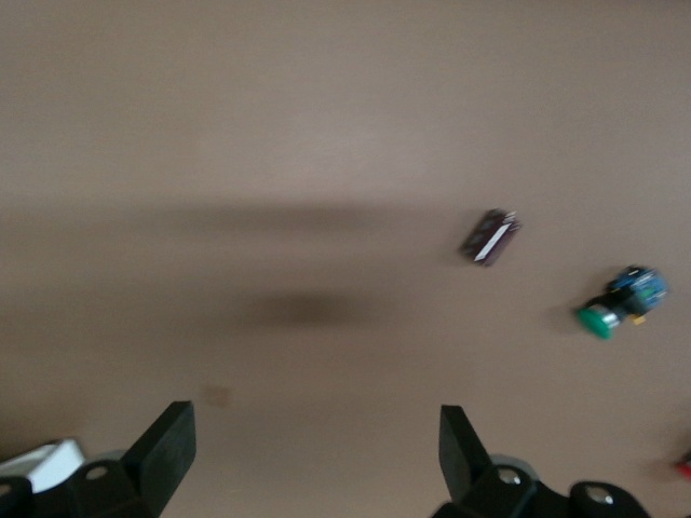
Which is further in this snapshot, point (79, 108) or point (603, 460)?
point (603, 460)

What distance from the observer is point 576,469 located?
1.545 feet

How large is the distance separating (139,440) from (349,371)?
325 mm

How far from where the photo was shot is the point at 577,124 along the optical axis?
0.40m

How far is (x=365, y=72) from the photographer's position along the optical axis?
0.38 m

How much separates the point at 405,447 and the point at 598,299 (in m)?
0.26

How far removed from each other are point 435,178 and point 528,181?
0.303ft

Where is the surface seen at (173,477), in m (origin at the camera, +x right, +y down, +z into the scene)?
(-0.056, 0.070, 0.133)

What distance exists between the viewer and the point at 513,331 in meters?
0.43

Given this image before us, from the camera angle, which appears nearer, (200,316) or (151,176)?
(151,176)

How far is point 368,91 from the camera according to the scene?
384 mm

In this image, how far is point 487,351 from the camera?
17.23 inches

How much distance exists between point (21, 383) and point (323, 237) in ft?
1.12

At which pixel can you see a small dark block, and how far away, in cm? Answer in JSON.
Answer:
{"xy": [488, 235], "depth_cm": 39.3}

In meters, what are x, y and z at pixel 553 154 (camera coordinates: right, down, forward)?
(0.199, -0.103, 0.403)

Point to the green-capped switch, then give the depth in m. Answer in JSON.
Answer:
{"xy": [617, 304], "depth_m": 0.412}

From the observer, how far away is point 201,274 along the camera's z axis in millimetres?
408

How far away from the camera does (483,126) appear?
1.295ft

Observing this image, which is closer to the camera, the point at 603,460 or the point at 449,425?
the point at 449,425
